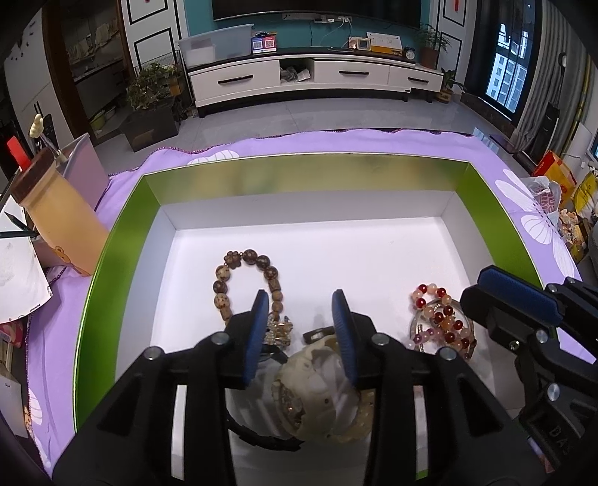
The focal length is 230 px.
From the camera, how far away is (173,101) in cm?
114.0

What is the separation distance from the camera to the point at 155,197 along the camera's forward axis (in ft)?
0.54

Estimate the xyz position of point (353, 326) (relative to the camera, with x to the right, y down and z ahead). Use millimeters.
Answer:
(21, 35, 84)

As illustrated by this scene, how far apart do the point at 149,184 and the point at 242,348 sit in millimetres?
152

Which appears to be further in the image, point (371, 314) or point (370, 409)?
point (371, 314)

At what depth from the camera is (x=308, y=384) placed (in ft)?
0.28

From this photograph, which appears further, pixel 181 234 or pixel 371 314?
pixel 181 234

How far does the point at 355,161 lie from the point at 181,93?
1750 millimetres

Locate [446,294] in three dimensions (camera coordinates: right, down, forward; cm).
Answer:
(11.4, 4.4, 14.8)

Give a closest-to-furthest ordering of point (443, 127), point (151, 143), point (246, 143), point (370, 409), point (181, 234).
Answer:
point (370, 409) < point (181, 234) < point (246, 143) < point (151, 143) < point (443, 127)

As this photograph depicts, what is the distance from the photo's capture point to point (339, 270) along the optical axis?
6.93 inches

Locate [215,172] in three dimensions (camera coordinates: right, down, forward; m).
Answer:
(-0.060, -0.047, 0.154)

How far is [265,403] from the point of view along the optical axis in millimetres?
118

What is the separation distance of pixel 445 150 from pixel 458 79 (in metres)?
2.52

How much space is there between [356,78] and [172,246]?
1.74 metres

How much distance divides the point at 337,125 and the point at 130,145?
1.37 metres

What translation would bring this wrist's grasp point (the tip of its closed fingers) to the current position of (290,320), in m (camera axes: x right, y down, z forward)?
(-0.006, 0.024, 0.023)

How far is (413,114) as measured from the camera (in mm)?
1421

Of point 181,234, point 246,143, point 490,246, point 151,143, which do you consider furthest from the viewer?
point 151,143

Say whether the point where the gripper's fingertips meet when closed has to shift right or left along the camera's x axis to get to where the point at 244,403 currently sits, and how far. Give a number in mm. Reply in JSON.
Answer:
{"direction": "left", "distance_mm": 35}

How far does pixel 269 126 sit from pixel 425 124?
3.621 ft

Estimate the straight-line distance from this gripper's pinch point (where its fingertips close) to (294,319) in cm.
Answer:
3.3

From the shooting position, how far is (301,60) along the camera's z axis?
1288 mm

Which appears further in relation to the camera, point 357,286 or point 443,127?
point 443,127

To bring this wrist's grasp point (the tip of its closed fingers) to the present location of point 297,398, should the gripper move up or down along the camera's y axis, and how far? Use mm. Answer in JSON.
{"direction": "down", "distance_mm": 38}

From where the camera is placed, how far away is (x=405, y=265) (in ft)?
0.58

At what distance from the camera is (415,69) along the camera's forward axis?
131.1cm
